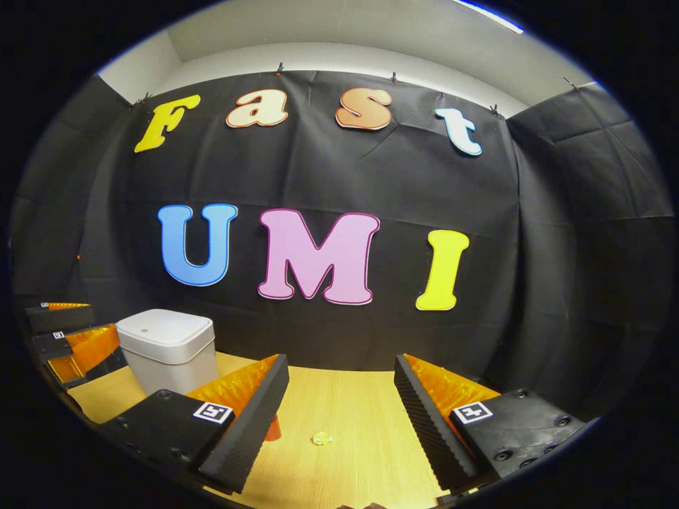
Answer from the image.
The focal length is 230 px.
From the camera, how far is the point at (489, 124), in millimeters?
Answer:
Depth: 717 mm.
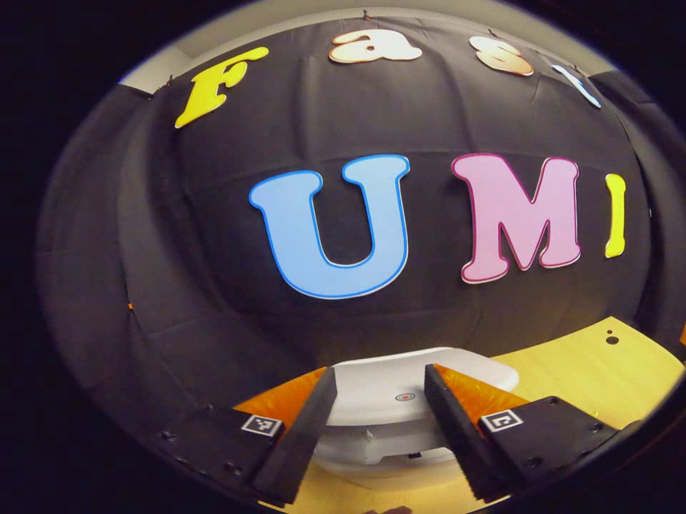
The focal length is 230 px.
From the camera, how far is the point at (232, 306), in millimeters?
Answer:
Depth: 572 mm.
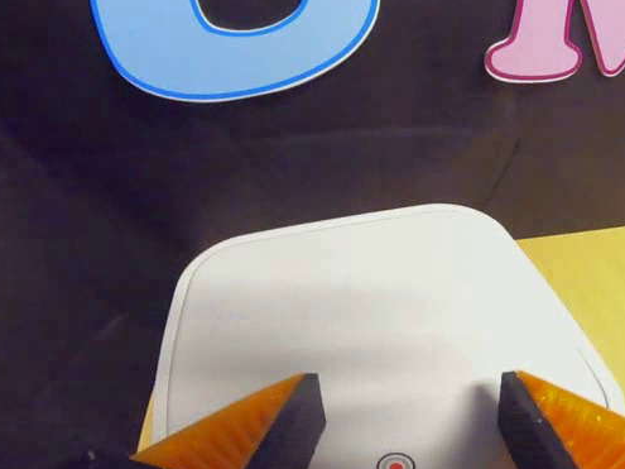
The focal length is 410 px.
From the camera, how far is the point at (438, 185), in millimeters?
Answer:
Depth: 508 mm.
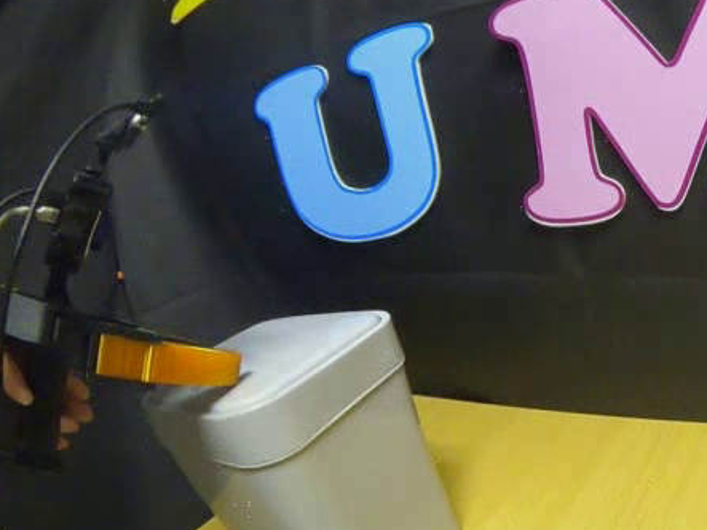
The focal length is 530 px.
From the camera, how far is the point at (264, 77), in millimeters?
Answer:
Depth: 787 mm.
